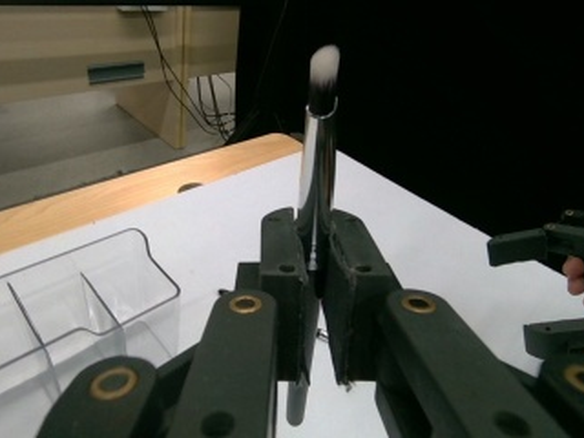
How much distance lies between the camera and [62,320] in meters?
0.256

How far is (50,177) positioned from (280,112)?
3.063 feet

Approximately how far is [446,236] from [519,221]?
2.388 feet

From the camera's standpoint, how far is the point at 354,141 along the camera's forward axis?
145.1 cm

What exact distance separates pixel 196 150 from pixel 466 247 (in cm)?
152.4

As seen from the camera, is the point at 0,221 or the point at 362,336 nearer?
the point at 362,336

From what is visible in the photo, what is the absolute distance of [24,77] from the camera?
1.201m

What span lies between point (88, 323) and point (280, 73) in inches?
55.04

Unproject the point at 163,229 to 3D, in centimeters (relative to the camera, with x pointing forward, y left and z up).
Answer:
(42.8, 14.2, -1.1)

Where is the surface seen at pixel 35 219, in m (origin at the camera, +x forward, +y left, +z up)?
(0.430, 0.291, -0.001)

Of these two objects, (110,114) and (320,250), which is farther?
(110,114)

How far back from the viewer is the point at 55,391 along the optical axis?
218 millimetres

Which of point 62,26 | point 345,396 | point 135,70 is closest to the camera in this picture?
point 345,396

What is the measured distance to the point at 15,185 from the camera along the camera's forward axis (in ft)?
4.538

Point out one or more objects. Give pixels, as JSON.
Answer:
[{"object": "makeup brush", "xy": [318, 137]}]

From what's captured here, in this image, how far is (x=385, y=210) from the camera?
0.545 m

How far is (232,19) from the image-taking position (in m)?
1.673

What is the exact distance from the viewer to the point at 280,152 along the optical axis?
66.5 centimetres
